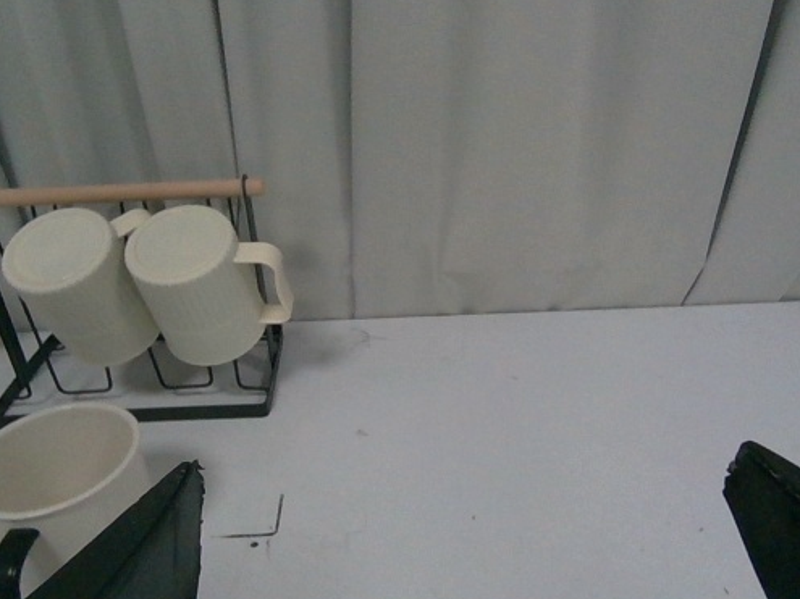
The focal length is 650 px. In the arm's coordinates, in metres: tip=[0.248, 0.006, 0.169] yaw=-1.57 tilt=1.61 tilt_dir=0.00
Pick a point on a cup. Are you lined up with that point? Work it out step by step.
Cup: pixel (52, 477)
Going straight down, the gripper lands: below the picture
Error right in the picture ≈ -0.229 m
Error up in the picture ≈ 0.236 m
Picture right, in the arm's axes = (cos(yaw), sin(yaw)) = (cos(-1.57), sin(-1.57)) = (0.001, -1.000)
Picture up, in the arm's axes = (-sin(yaw), cos(yaw)) = (1.000, 0.001)
Move = error right × picture right + error up × picture up = -0.229 × (0.001, -1.000) + 0.236 × (1.000, 0.001) = (0.236, 0.229) m
Target = tip + move = (0.248, 0.006) + (0.236, 0.229) = (0.484, 0.235) m
Distance to move = √(0.236² + 0.229²) = 0.329 m
Lined up (within 0.02 m)? 0.329 ≥ 0.02, so no
